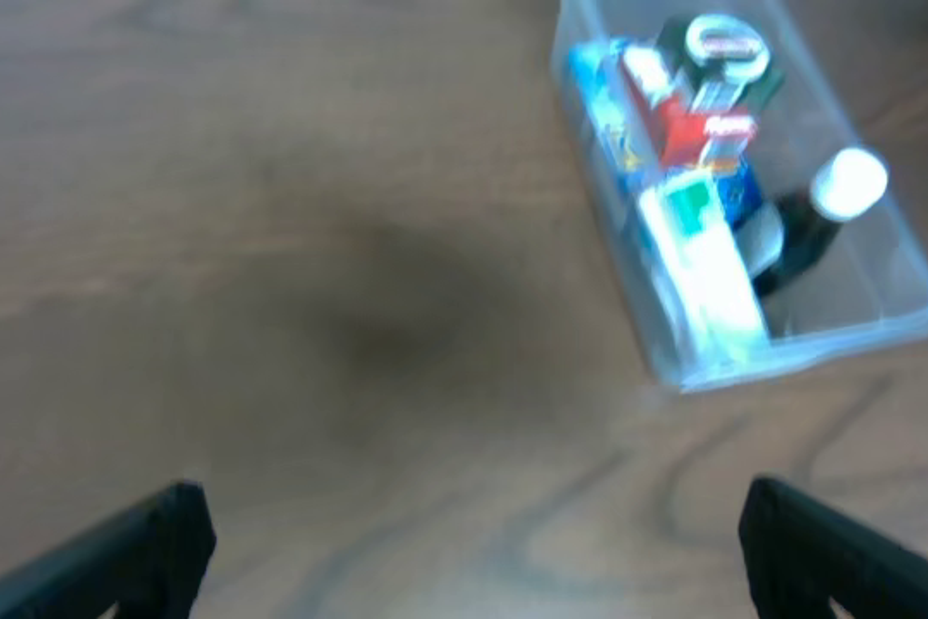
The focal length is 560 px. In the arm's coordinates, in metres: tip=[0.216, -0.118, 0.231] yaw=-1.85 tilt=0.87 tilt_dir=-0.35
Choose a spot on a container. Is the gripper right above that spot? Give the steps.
Container: at (865, 303)
Spot straight below the gripper: (424, 540)
Error right in the image ≈ 0.250 m
Error up in the image ≈ 0.127 m
Image right, in the arm's axes = (cos(yaw), sin(yaw)) = (cos(-1.85), sin(-1.85)) = (-0.276, -0.961)
Image up, in the arm's axes = (-sin(yaw), cos(yaw)) = (0.961, -0.276)
Move = error right * image right + error up * image up = 0.250 * (-0.276, -0.961) + 0.127 * (0.961, -0.276) = (0.053, -0.275) m
Goal = tip + move = (0.216, -0.118) + (0.053, -0.275) = (0.269, -0.393) m
Length of the move = sqrt(0.053^2 + (-0.275)^2) = 0.280 m
Lined up (within 0.02 m)? 0.280 >= 0.02, so no
